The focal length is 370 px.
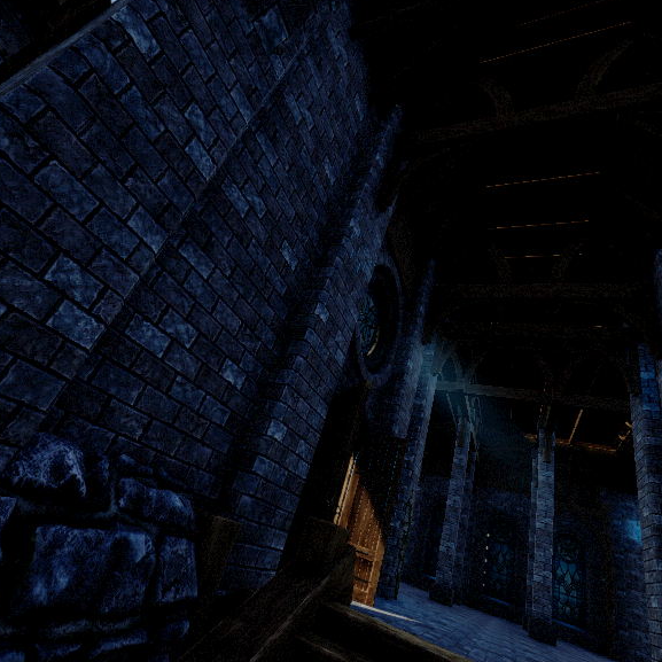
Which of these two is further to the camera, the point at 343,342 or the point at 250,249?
the point at 343,342

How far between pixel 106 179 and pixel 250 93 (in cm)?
165

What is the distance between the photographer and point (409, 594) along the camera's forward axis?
11.0 meters

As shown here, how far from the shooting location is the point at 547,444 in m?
13.6

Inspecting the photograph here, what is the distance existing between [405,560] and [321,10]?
23084 mm

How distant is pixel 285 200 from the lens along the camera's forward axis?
413 cm

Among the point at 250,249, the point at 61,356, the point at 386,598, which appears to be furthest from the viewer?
the point at 386,598

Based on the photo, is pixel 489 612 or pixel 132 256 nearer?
pixel 132 256

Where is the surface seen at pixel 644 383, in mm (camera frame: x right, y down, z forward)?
(6767, 1154, 7901)

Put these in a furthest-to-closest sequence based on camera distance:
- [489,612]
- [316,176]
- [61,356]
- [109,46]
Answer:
[489,612] > [316,176] > [109,46] > [61,356]

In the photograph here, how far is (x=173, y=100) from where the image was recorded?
8.16 feet

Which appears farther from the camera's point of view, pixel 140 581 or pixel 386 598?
pixel 386 598

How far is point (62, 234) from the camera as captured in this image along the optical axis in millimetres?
1924

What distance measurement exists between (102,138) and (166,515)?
7.92 feet

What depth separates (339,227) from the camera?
5.09 meters

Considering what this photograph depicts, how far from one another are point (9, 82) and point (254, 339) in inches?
97.0

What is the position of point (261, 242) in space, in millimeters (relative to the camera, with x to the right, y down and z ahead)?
(-720, -899, 3793)

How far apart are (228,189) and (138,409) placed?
2.03m

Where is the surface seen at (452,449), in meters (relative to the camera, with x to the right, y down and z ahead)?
(7.33, 7.17, 21.97)

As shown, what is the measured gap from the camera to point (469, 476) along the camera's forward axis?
1786cm

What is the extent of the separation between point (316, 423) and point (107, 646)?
8.97 ft

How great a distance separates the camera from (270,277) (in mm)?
3952

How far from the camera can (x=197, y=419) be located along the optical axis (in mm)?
3141
